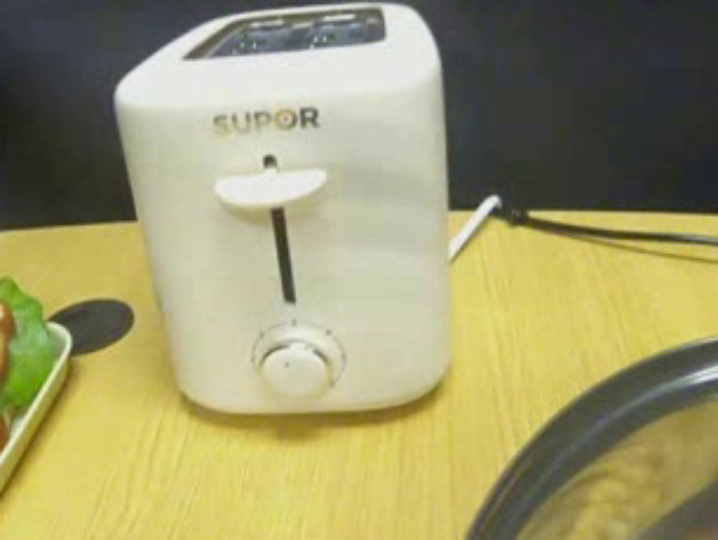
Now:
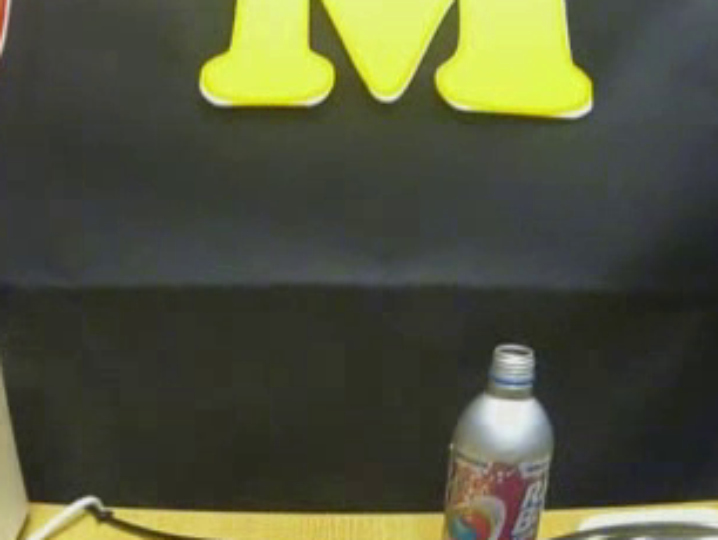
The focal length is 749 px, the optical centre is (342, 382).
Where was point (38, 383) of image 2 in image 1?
hidden
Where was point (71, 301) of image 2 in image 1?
out of view
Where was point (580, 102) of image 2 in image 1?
out of view
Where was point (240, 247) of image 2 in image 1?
out of view
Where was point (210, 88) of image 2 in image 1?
out of view
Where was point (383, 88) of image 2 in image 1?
out of view
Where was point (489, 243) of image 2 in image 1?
out of view
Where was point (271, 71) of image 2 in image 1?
out of view
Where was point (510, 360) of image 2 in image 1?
out of view
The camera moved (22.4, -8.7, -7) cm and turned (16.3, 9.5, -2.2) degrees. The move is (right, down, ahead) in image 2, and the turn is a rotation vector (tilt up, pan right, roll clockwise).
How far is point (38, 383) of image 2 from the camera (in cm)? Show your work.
Same point in image 1: hidden, so can't triangulate
Depth by eye: about 63.8 cm
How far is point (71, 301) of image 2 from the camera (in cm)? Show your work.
Same point in image 1: out of view, so can't triangulate
Depth by eye: about 61.8 cm
